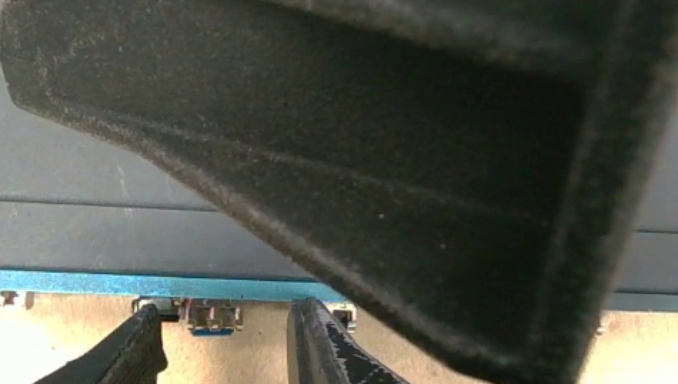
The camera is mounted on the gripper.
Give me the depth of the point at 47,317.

~17.1 centimeters

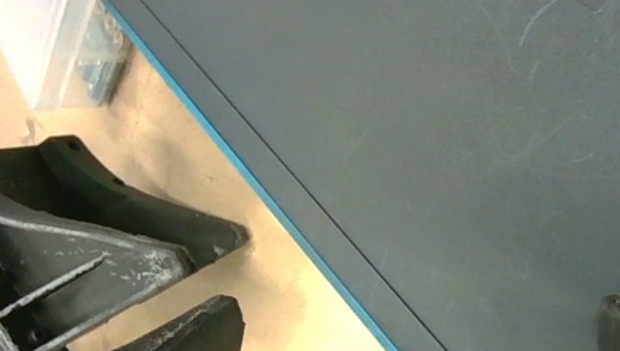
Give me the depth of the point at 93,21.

~38.9 centimeters

